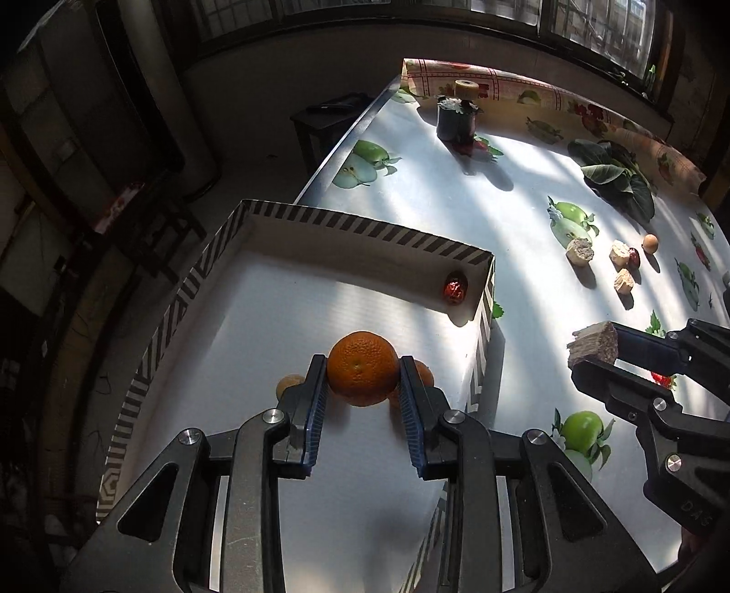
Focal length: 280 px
- depth to the spot at pixel x=563, y=165: 31.6 centimeters
- viewer distance to the spot at pixel x=308, y=442: 7.2 centimeters
- the spot at pixel x=263, y=76 depth estimate: 109.6 centimeters
- the spot at pixel x=529, y=434 distance from viewpoint: 6.6 centimeters
- nearer item, the spot at pixel x=291, y=336 vs the spot at pixel x=527, y=255: the spot at pixel x=291, y=336
- measured distance the spot at pixel x=291, y=336 to the spot at pixel x=308, y=442: 14.0 centimeters
- range to the spot at pixel x=141, y=368: 15.6 centimeters
